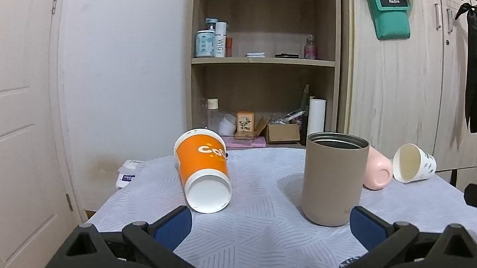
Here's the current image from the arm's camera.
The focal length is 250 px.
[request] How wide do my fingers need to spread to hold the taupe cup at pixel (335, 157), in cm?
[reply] approximately 7.1 centimetres
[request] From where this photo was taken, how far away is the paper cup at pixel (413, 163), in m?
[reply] approximately 0.404 metres
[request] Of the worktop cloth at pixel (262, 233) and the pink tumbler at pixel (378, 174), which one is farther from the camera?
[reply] the pink tumbler
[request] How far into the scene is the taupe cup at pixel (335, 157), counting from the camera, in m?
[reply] approximately 0.262 metres
